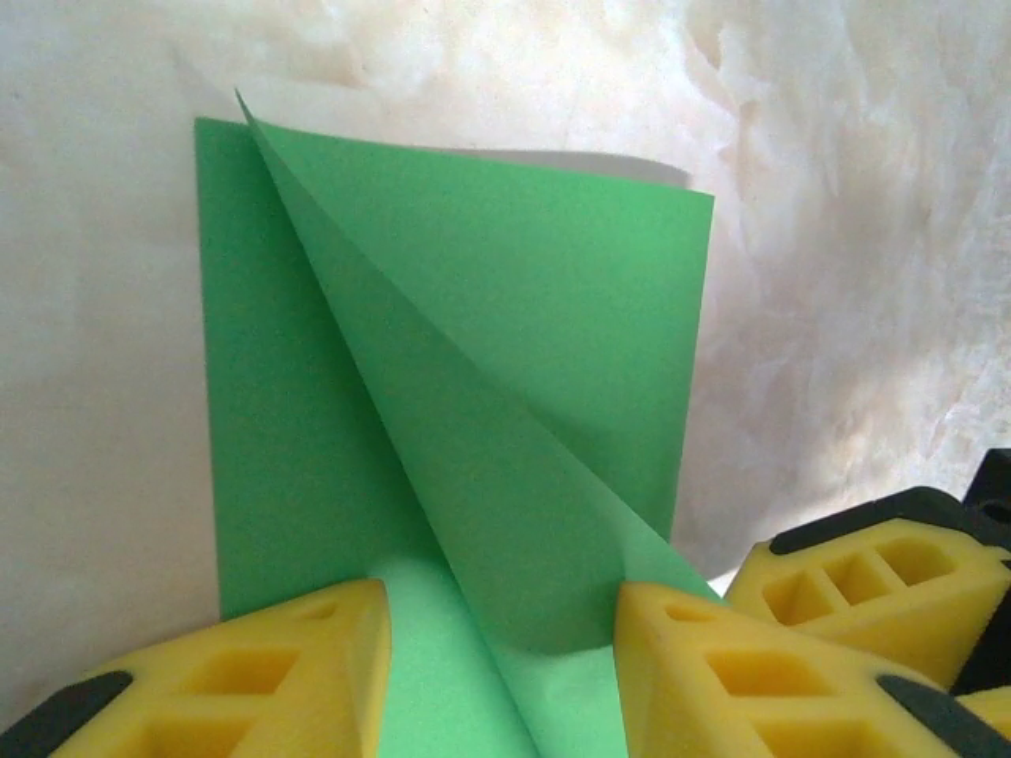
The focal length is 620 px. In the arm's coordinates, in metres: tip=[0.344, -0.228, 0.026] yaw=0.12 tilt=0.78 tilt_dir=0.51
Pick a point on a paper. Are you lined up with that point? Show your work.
Paper: at (468, 324)
Going straight down, the gripper lands at: (500, 611)
Gap right in the image ≈ 0.003 m
Gap up in the image ≈ 0.043 m
Image right, in the arm's axes = (cos(yaw), sin(yaw)) = (cos(0.12), sin(0.12)) = (0.993, 0.120)
Image up, in the arm's axes = (-sin(yaw), cos(yaw)) = (-0.120, 0.993)
Move = gap right × image right + gap up × image up = 0.003 × (0.993, 0.120) + 0.043 × (-0.120, 0.993) = (-0.002, 0.043) m
Goal = tip + move = (0.344, -0.228) + (-0.002, 0.043) = (0.342, -0.185) m
Length of the move = √((-0.002)² + 0.043²) = 0.043 m
Lined up (within 0.02 m)? 0.043 ≥ 0.02, so no
